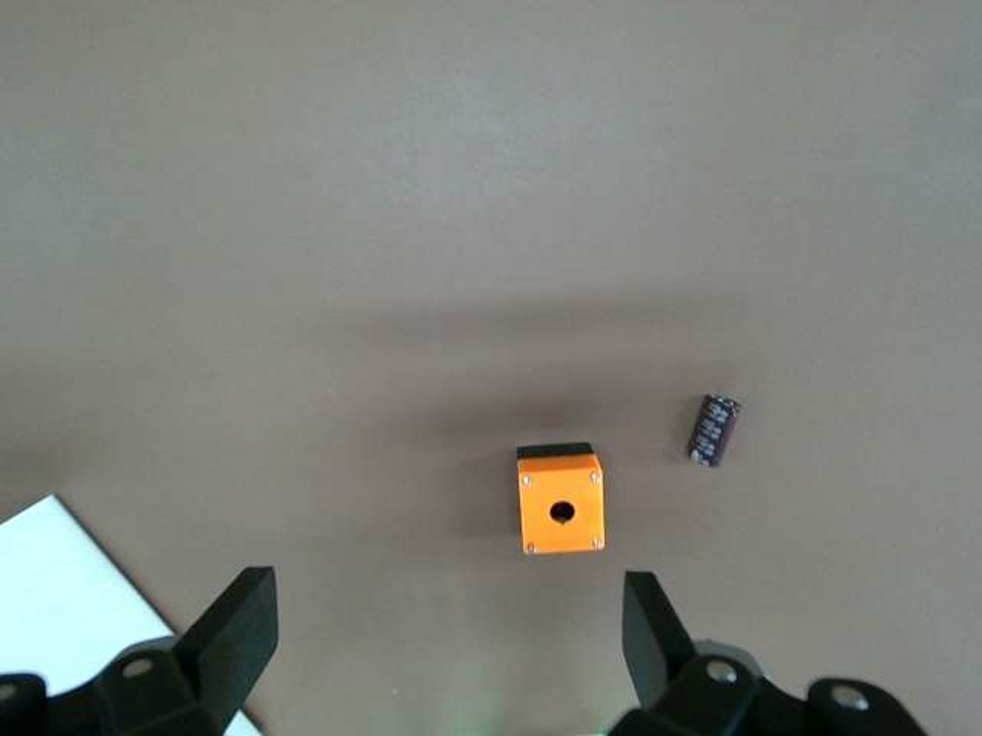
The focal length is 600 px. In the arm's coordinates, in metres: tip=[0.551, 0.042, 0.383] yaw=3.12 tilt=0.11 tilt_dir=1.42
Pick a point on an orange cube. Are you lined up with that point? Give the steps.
Orange cube: pixel (559, 502)
Where the gripper would land: (484, 340)
Offset right in the picture: about 0.063 m
Offset up in the picture: about -0.133 m
Picture right, in the arm's axes = (cos(yaw), sin(yaw)) = (cos(3.12), sin(3.12)) = (-1.000, 0.022)
Picture up, in the arm's axes = (-sin(yaw), cos(yaw)) = (-0.022, -1.000)
Move = offset right * picture right + offset up * picture up = 0.063 * (-1.000, 0.022) + (-0.133) * (-0.022, -1.000) = (-0.060, 0.134) m
Target = tip + move = (0.551, 0.042) + (-0.060, 0.134) = (0.491, 0.176) m
Distance to move = sqrt((-0.060)^2 + 0.134^2) = 0.147 m
Lined up (within 0.02 m)? 0.147 >= 0.02, so no
